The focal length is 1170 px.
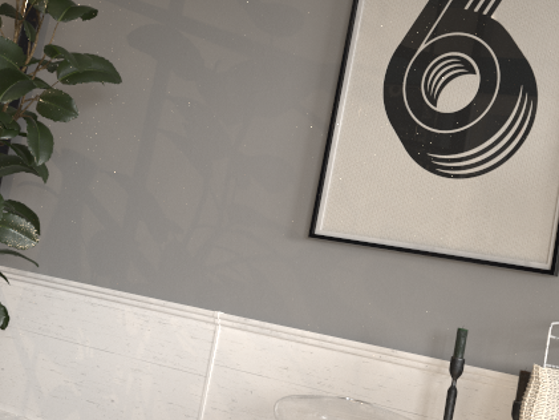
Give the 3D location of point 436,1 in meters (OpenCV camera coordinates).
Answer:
(0.49, -0.65, 3.68)

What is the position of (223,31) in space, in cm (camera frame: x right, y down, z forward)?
(-20, -63, 414)

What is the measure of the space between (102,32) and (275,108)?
89 cm

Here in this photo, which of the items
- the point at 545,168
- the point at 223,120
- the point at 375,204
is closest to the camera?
the point at 545,168

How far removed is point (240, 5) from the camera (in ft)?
13.5

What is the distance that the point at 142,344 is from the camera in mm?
4083

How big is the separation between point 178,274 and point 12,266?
0.80 m

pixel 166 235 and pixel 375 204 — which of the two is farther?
pixel 166 235

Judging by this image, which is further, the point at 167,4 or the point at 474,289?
the point at 167,4

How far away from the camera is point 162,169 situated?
4176 mm

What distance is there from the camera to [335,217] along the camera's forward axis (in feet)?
12.3

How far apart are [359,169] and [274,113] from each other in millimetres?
410

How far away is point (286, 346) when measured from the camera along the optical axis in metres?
3.78

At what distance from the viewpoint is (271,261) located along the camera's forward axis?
3863mm

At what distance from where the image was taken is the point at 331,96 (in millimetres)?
3851

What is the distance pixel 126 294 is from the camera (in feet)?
13.5

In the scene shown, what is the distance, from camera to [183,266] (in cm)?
405

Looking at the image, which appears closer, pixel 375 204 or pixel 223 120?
pixel 375 204

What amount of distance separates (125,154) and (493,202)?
1.45 meters

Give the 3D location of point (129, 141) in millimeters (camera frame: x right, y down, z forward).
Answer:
(-551, -251, 4281)

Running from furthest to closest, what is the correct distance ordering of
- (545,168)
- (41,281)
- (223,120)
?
(41,281)
(223,120)
(545,168)

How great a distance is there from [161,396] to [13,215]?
790mm

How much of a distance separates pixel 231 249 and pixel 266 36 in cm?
74
